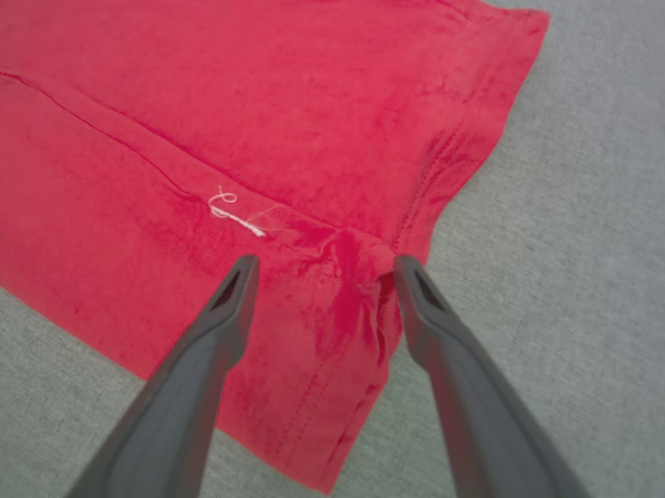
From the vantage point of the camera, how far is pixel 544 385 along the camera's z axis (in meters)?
0.141

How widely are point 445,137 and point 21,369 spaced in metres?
0.203

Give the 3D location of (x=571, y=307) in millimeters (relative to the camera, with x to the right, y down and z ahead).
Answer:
(103, 25, 150)

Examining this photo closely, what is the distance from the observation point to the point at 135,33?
0.165 metres

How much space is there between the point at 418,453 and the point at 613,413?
0.084 m

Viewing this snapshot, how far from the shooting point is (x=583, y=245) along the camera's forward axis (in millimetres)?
158

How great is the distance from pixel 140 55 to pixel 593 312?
0.244 metres

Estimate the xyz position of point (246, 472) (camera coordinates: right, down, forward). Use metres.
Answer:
(-0.033, 0.086, 0.129)

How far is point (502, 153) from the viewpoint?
0.166 meters

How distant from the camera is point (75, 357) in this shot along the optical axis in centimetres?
13.4

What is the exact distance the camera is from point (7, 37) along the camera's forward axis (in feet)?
0.527

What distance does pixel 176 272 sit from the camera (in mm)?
141

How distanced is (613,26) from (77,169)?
1.021 ft

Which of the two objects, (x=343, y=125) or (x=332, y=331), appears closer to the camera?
(x=332, y=331)

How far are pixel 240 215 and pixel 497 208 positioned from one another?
115 mm

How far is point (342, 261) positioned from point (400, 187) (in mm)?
41

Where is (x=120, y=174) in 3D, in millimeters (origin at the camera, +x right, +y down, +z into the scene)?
(-96, -34, 148)

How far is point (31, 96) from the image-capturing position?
0.153 metres

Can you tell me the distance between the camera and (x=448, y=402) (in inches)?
2.80

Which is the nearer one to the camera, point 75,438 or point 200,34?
point 75,438

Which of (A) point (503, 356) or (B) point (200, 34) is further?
(B) point (200, 34)
